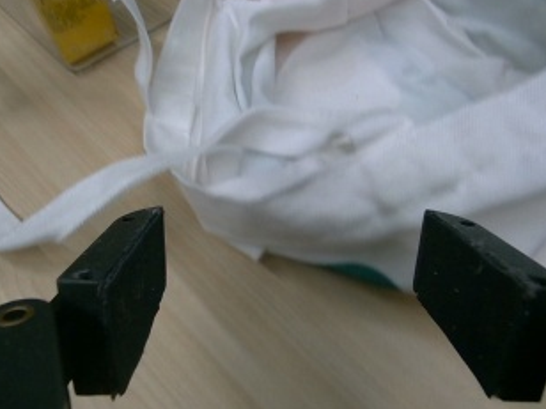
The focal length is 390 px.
* **depth to the spot at pixel (477,69):** 0.238m
* **the spot at pixel (282,156) distance to camera:** 0.176m
* **the spot at pixel (401,223) observed depth:** 0.135m
* **the spot at pixel (194,340) camera distance:** 0.169m
* **the spot at pixel (351,257) observed depth:** 0.155m
* **the spot at pixel (330,236) distance from lens:** 0.138m
* **viewer distance to the spot at pixel (327,229):** 0.136m
* **line length the spot at pixel (282,156) to the spot at pixel (330,236):** 0.053m
